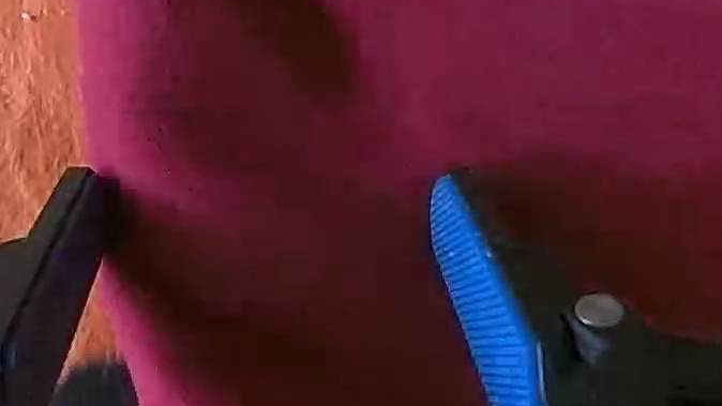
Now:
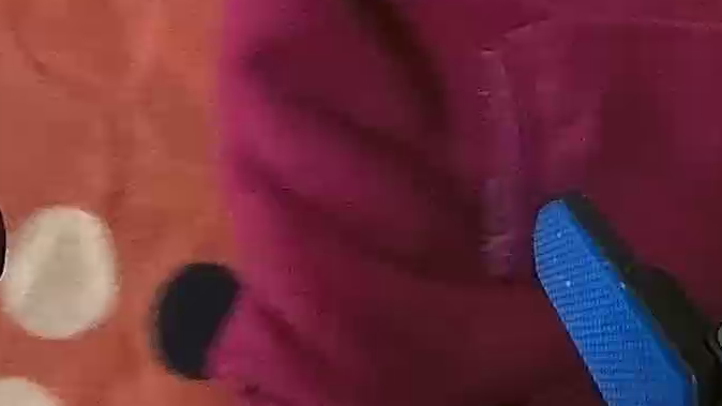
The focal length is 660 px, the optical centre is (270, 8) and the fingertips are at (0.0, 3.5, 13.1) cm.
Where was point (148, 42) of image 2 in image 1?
[25, 75]
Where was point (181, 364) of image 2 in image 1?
out of view
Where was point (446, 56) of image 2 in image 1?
[371, 44]
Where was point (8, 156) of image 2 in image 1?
out of view
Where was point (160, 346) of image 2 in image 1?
out of view
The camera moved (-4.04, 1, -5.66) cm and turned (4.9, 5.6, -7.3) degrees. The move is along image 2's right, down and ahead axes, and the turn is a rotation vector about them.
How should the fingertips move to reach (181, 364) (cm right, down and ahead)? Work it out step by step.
In image 1: out of view, so can't triangulate
Depth by eye ≈ 15.2 cm
Right of the camera ≈ -2.3 cm
Down from the camera ≈ 9.2 cm
From the fingertips = (right, down, depth) − fingertips = (-2.3, 9.2, 15.2) − (0.0, 3.5, 13.1) = (-2.3, 5.7, 2.1) cm
Between the fingers? no
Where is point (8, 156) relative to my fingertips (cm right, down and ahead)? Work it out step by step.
In image 1: out of view, so can't triangulate
Depth by eye ≈ 17.5 cm
Right of the camera ≈ -7.5 cm
Down from the camera ≈ 4.3 cm
From the fingertips = (right, down, depth) − fingertips = (-7.5, 4.3, 17.5) − (0.0, 3.5, 13.1) = (-7.5, 0.8, 4.4) cm
Between the fingers? no
